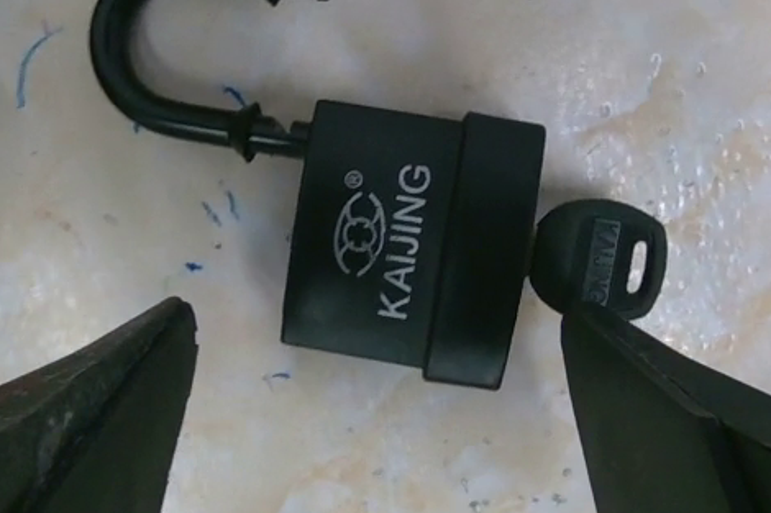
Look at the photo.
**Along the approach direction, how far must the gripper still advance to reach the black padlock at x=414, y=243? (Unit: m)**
0.007 metres along the approach axis.

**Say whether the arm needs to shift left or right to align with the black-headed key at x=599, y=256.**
Right, that's it.

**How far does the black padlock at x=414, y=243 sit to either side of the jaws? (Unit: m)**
Best guess: 0.006 metres to the right.

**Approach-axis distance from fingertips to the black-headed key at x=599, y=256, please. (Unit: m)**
That'd be 0.009 metres.

